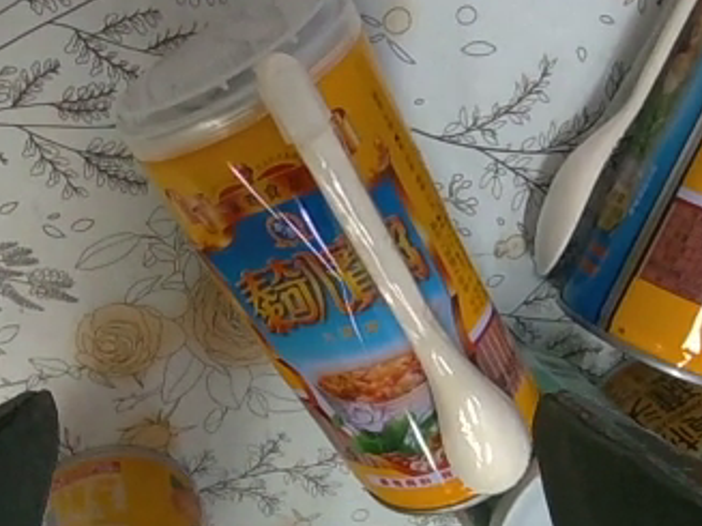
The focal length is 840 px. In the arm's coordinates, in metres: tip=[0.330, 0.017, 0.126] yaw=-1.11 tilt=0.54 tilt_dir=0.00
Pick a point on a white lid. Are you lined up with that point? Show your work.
White lid: at (198, 93)
Spot straight below the gripper: (227, 260)
Gap right in the picture ~ -0.006 m
Gap up in the picture ~ 0.043 m
Picture right, in the arm's axes = (cos(yaw), sin(yaw)) = (cos(-1.11), sin(-1.11)) = (0.445, -0.896)
Picture up, in the arm's axes = (-sin(yaw), cos(yaw)) = (0.896, 0.445)
Move = gap right * picture right + gap up * picture up = -0.006 * (0.445, -0.896) + 0.043 * (0.896, 0.445) = (0.036, 0.025) m
New position = tip + move = (0.330, 0.017) + (0.036, 0.025) = (0.366, 0.042) m
Length of the move = sqrt(0.036**2 + 0.025**2) = 0.044 m
Lined up (within 0.02 m)? 0.044 >= 0.02, so no
